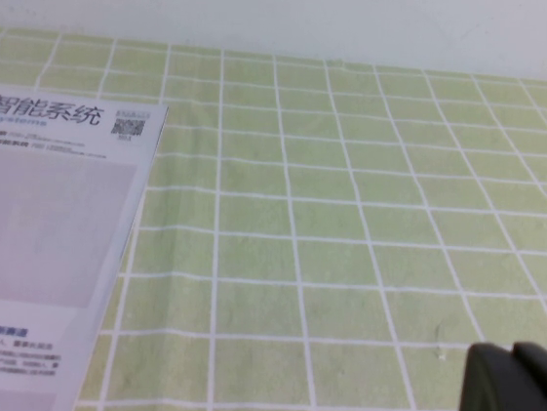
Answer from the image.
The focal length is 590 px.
1. Find the depth of pixel <183, 359>. Answer in mm.
290
2. Would pixel <177, 313> be more than 100mm from the camera in this shot? Yes or no?
Yes.
3. Taking pixel <173, 384> as the closer one, how much farther is pixel <541, 186> (mm)?
186
4. Compute the depth of pixel <67, 354> in camera coordinates. Answer in mm.
282
5. Camera distance of pixel <224, 31> (mm)?
569
6. Say the depth of pixel <60, 47>. Answer in mm.
531
7. how far away is pixel <60, 47> from pixel <67, 354>
Answer in mm.
338
